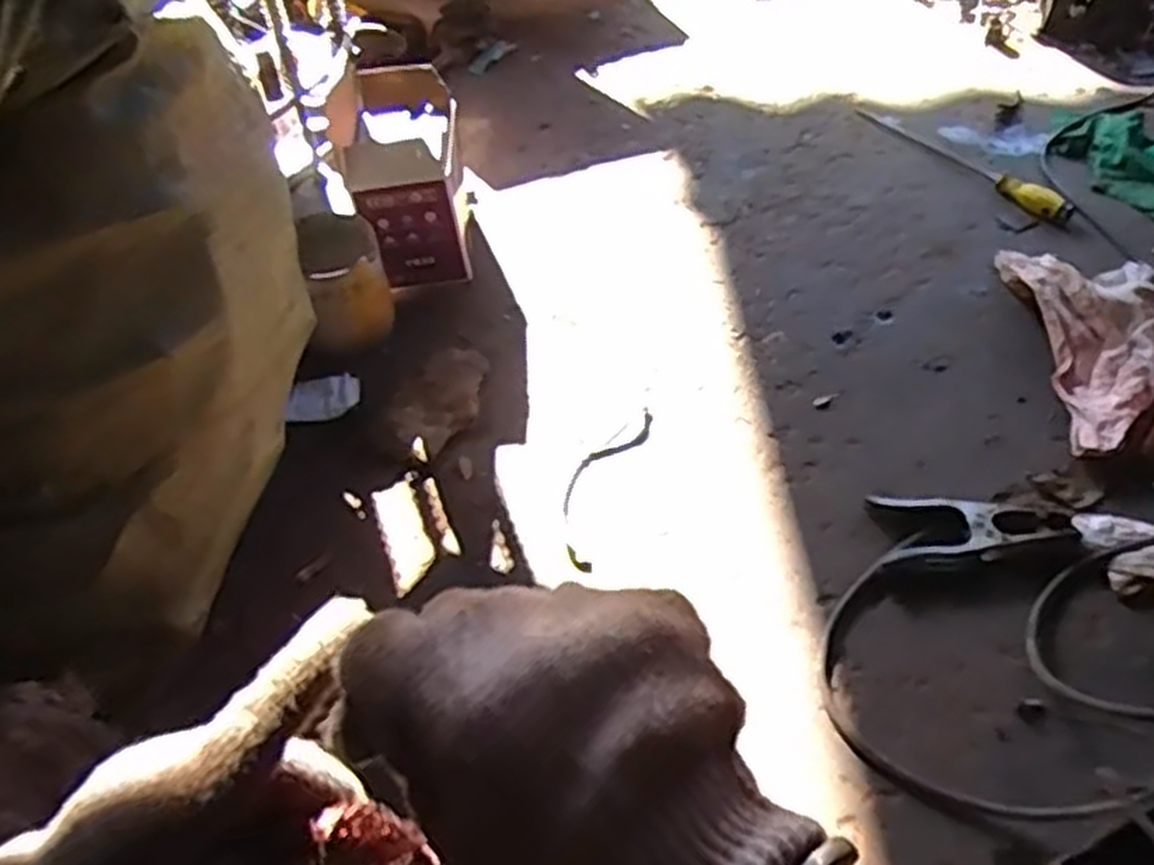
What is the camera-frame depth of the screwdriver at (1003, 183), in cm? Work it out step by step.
Edges: (855, 110), (1072, 217)
True span across the line of sight: about 36.3 cm
Apparent span = sqrt((1072 - 855)^2 + (217 - 110)^2) = 242 px
Focal length: about 930 px
Distance from the camera = focal length * true span / apparent span = 930 * 36.3 / 242 = 139.5 cm
